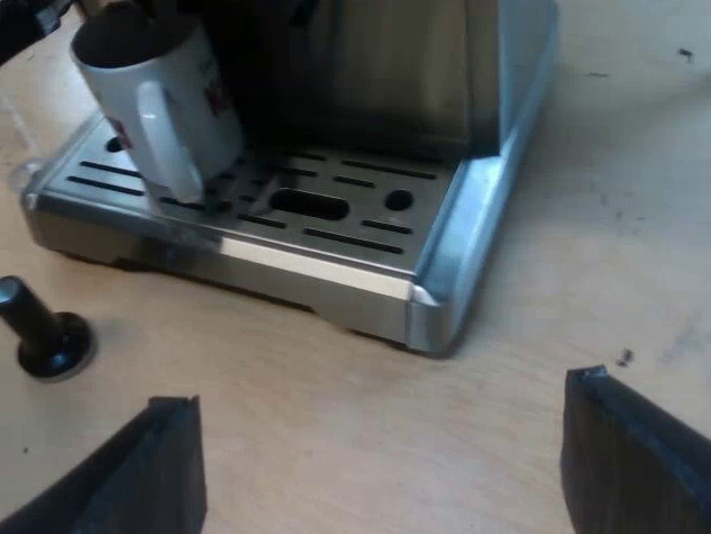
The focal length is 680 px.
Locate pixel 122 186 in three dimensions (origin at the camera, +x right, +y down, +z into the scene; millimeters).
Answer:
(-161, -56, 481)

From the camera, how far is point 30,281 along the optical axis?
515 mm

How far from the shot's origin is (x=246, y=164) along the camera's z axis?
1.568 feet

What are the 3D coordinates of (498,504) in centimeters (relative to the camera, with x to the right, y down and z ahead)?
(7.6, 12.6, 36.4)

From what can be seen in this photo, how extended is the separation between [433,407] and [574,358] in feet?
0.298

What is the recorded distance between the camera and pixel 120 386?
0.446m

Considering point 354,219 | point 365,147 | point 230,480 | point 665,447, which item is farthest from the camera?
point 365,147

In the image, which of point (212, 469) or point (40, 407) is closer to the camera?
point (212, 469)

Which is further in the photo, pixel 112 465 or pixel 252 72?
pixel 252 72

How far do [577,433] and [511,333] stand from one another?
328mm

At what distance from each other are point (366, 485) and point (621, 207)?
26.2cm

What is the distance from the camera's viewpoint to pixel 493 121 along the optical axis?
1.430 ft

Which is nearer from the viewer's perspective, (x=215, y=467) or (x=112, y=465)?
(x=112, y=465)

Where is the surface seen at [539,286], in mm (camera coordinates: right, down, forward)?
(121, 13, 448)

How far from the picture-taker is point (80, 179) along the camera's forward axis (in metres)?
0.493

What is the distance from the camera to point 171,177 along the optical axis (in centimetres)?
41.1

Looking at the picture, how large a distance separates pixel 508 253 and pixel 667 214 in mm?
112

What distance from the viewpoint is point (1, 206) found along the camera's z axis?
0.575 meters

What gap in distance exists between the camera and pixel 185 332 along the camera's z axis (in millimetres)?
466

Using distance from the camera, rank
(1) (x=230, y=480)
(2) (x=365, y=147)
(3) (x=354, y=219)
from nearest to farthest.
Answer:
(1) (x=230, y=480) < (3) (x=354, y=219) < (2) (x=365, y=147)

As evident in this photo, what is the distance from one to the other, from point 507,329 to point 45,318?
0.954ft

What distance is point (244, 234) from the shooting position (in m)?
0.437

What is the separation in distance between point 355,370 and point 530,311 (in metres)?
0.118
